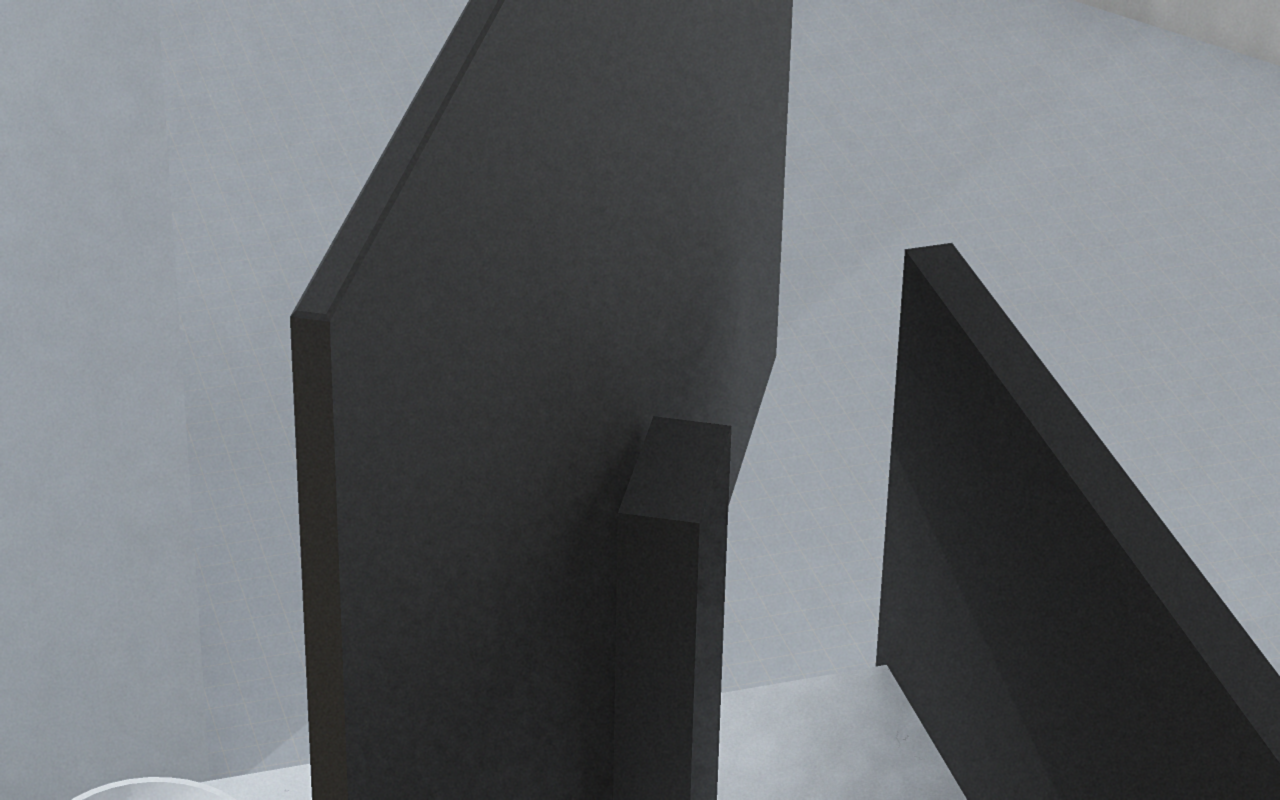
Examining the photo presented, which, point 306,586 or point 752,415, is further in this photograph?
point 752,415

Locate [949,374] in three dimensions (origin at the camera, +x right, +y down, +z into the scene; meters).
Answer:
(0.119, -0.010, 1.274)

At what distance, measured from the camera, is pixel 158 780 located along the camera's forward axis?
1.296 meters

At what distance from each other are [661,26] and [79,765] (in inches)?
59.08

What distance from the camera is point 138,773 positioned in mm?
2391

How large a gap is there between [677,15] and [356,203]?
0.344 meters

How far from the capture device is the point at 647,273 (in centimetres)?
100.6

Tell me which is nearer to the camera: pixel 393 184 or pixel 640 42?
pixel 393 184

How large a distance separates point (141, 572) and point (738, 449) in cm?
110.2

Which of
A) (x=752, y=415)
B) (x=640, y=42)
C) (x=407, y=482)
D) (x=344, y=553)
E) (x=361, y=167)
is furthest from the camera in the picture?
(x=361, y=167)

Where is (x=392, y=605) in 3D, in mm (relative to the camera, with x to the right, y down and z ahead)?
(-54, 45, 720)

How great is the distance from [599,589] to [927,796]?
373mm

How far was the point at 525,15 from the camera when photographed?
782 millimetres

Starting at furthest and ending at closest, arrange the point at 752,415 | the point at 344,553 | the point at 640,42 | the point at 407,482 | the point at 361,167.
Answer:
the point at 361,167 > the point at 752,415 > the point at 640,42 > the point at 407,482 > the point at 344,553

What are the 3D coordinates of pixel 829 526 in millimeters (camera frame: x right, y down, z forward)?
(157, 105, 2738)

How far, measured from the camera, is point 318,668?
0.683 meters

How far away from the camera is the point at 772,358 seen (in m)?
1.344

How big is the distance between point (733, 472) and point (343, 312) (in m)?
0.628

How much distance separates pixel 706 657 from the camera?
1.046 meters

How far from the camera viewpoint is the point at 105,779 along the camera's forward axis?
2385mm

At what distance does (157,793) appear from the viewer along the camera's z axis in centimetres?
129.5

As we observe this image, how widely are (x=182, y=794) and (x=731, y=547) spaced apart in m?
1.438

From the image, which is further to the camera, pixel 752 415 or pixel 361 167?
pixel 361 167
